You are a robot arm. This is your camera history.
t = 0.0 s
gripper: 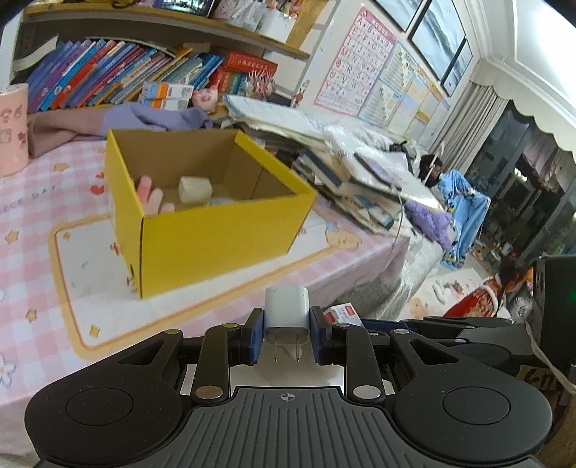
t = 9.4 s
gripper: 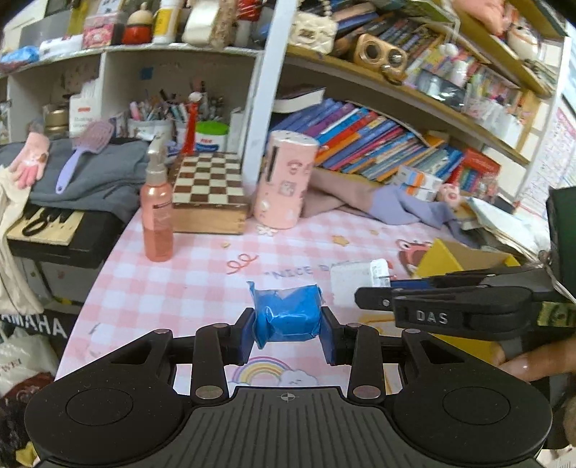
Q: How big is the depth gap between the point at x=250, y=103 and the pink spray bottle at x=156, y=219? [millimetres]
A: 230 millimeters
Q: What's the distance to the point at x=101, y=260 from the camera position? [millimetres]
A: 338 millimeters
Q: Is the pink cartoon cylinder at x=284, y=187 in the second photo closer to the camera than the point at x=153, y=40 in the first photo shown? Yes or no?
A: Yes
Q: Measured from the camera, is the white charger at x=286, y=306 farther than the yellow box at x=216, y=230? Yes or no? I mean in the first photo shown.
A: No
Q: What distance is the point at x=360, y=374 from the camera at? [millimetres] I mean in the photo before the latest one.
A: 65 millimeters
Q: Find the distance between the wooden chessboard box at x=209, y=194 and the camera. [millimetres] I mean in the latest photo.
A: 439 millimeters
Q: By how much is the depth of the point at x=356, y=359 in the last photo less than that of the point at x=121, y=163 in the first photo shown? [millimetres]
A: 172 millimeters
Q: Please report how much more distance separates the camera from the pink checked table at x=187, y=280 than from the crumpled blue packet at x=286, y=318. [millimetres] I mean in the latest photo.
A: 206 millimeters
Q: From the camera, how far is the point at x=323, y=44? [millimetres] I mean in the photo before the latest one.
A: 779 millimeters
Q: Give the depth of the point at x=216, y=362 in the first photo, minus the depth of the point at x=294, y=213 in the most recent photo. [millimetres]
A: -409 millimeters
